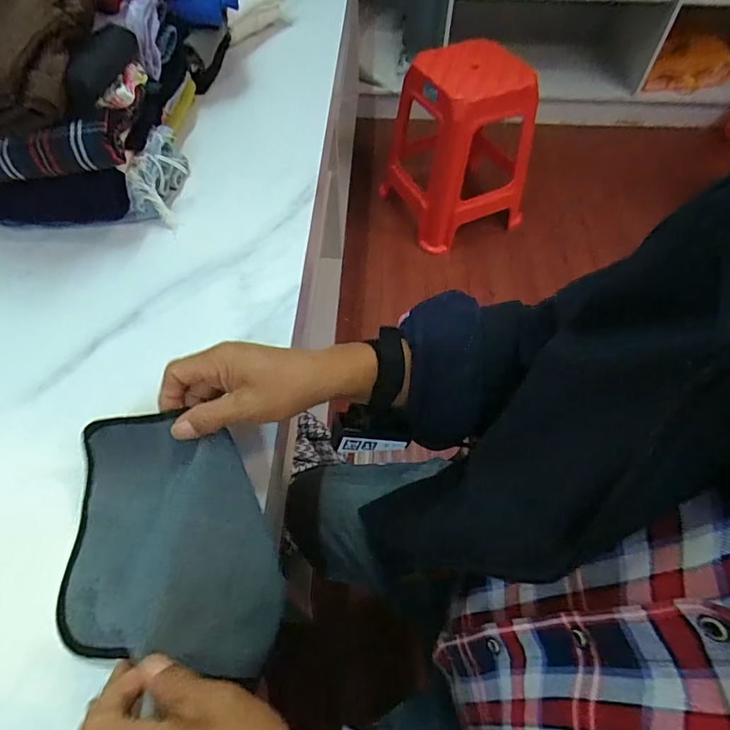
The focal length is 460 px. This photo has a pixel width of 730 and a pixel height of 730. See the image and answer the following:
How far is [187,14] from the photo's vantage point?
0.700 m

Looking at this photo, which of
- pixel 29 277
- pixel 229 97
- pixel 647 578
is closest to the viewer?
pixel 647 578

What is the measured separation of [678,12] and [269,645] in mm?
2520

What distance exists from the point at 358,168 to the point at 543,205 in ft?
2.470

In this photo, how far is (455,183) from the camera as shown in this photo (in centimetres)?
148.9

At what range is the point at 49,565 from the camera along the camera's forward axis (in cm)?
38.2

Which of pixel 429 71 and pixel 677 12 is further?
pixel 677 12

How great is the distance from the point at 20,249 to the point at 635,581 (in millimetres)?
714

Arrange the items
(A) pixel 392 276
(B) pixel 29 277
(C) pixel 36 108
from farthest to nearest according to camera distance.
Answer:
(A) pixel 392 276, (B) pixel 29 277, (C) pixel 36 108

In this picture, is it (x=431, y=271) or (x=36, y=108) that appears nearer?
(x=36, y=108)

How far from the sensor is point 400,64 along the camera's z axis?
2.057m

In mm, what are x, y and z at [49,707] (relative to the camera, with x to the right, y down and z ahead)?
(-229, 248, 335)

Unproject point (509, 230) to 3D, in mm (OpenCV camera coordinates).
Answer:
(547, -509, 1750)

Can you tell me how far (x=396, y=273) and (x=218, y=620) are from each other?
4.919ft

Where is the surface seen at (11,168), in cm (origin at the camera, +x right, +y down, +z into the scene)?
(-40.3, -22.4, 52.8)

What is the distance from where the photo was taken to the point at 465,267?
179.1 centimetres

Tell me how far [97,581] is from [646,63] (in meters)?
2.526

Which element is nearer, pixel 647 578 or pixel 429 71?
pixel 647 578

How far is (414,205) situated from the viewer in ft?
5.564

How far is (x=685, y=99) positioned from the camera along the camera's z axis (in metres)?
2.017

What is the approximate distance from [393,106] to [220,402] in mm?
2269

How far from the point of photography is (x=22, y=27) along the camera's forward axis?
46.1cm

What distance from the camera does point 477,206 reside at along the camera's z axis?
5.089 feet
